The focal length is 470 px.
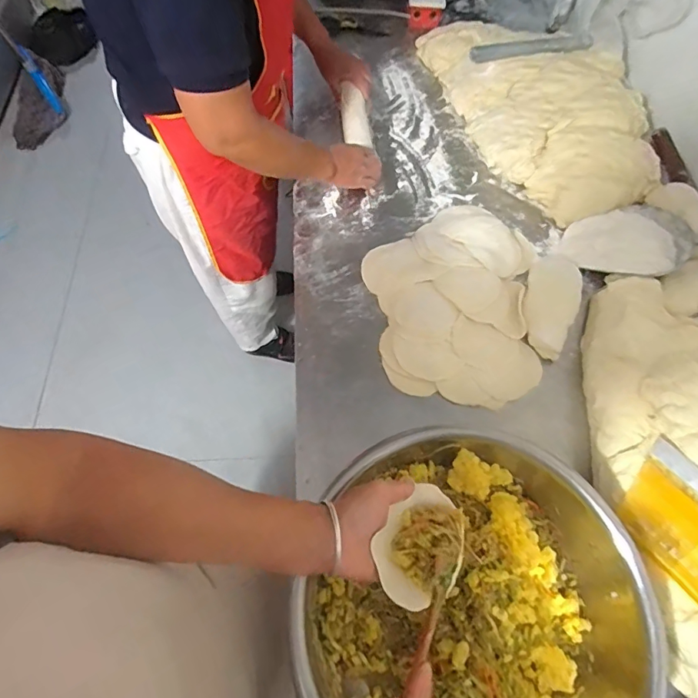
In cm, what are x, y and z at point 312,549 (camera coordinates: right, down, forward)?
(-3.1, 16.7, 39.3)

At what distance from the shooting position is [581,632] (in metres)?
0.573

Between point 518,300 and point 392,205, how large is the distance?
0.303m

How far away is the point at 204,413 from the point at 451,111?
1.294 metres

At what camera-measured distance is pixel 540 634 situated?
0.538 metres

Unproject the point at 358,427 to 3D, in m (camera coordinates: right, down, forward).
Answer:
(0.015, 0.119, 0.710)

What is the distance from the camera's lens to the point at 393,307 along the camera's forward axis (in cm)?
78.7

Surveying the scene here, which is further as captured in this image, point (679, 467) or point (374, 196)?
point (374, 196)

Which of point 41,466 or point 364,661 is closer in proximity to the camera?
point 41,466

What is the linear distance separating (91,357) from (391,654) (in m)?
1.692

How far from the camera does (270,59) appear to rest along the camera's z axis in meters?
0.716

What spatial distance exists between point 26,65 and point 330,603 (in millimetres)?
2236

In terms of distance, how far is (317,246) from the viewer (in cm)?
84.8

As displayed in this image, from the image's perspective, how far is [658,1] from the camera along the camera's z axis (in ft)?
3.383

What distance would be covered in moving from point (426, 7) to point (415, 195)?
0.585 meters

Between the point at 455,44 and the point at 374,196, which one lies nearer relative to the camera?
the point at 374,196

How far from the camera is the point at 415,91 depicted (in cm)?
105.9

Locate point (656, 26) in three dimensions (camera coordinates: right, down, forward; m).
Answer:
(0.696, -0.729, 1.059)

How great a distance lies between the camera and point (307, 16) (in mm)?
913

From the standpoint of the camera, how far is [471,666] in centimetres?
52.4

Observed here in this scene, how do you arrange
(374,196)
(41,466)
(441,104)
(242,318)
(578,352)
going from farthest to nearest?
(242,318) > (441,104) > (374,196) > (578,352) > (41,466)

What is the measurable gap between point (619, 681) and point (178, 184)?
971mm

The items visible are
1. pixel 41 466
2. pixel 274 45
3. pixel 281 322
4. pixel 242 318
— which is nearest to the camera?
pixel 41 466
